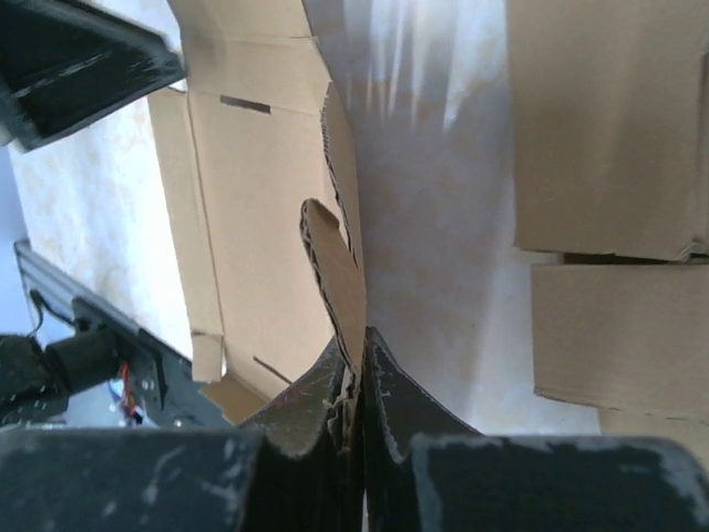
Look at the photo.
Input: At what distance from the camera does pixel 636,288 appear?
Options: 3 in | 11 in | 6 in | 20 in
Output: 6 in
Input: How far does the camera sit from pixel 623,105?
Options: 6 in | 3 in
Output: 6 in
Input: the camera and pixel 659,486 more than 0.6 in apart?
Options: Yes | No
Output: Yes
Input: Determine whether pixel 682,391 is positioned farther from the camera than pixel 287,115.
Options: Yes | No
Output: No
